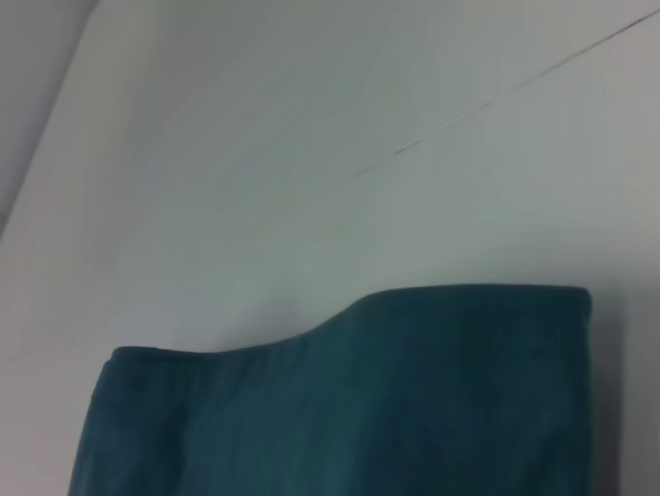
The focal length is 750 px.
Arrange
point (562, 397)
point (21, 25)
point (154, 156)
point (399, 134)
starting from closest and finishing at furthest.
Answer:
point (562, 397) → point (399, 134) → point (154, 156) → point (21, 25)

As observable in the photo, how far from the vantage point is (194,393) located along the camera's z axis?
1.054ft

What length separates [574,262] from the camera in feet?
0.869

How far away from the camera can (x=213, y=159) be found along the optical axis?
52.7 centimetres

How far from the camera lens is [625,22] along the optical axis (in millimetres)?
302

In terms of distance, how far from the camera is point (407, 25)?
422 millimetres

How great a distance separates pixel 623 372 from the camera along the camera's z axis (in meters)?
0.233

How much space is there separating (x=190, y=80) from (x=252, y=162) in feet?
0.627

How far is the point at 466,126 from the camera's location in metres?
0.343

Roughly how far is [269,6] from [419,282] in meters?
0.347

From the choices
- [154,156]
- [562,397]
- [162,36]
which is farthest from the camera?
[162,36]

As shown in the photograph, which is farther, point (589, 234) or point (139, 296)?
point (139, 296)

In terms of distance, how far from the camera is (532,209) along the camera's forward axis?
0.290 metres

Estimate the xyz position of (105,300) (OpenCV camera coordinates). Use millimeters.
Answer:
(-165, 38, 554)

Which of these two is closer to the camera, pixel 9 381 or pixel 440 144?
pixel 440 144

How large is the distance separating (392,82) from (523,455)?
244 mm

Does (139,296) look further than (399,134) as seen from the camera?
Yes

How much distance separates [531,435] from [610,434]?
0.032m

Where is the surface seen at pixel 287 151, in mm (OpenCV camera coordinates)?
(-26, -59, 454)

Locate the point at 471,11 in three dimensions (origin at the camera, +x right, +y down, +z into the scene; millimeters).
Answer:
(72, -120, 383)

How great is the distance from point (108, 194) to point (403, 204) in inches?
14.97

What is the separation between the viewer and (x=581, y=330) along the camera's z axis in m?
0.222

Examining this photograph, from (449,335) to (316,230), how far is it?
6.61 inches
